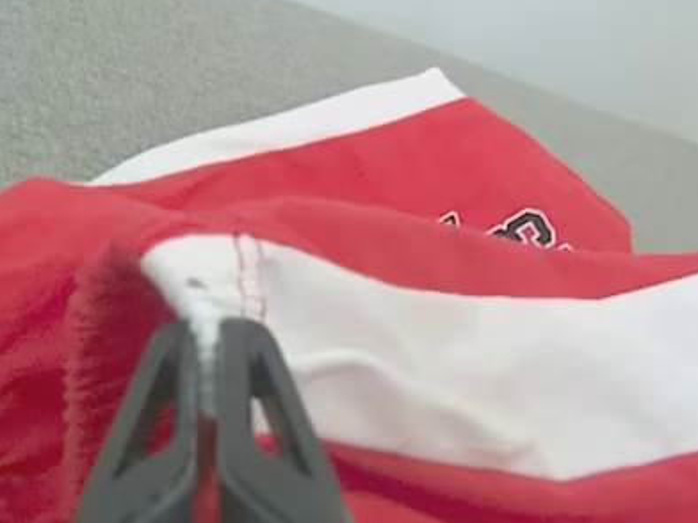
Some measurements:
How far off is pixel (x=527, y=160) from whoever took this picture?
The depth is 35.6 centimeters.
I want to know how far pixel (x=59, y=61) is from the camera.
25.6 centimeters, roughly.
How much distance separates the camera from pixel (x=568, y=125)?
50.4 centimeters.
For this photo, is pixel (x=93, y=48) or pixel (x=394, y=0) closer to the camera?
Closer: pixel (x=93, y=48)
